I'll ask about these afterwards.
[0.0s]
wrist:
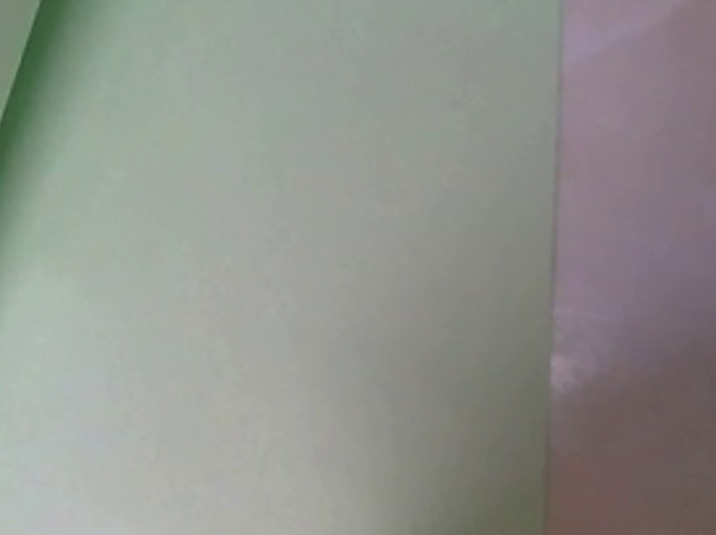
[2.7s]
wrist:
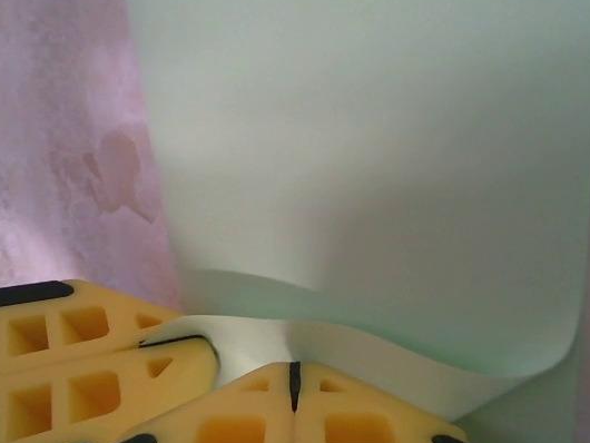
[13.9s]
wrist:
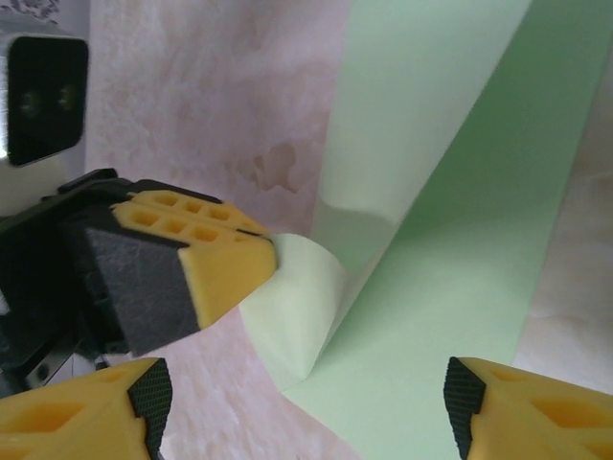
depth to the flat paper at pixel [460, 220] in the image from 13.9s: 13.1 cm
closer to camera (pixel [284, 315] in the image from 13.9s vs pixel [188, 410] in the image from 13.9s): pixel [284, 315] in the image from 13.9s
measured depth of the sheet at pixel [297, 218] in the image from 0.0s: 8.4 cm
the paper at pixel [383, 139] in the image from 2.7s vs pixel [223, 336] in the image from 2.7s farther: pixel [223, 336] in the image from 2.7s
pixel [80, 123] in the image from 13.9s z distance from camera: 15.5 cm
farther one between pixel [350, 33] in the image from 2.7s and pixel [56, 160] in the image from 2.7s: pixel [56, 160] in the image from 2.7s
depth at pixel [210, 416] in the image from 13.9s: 27.6 cm
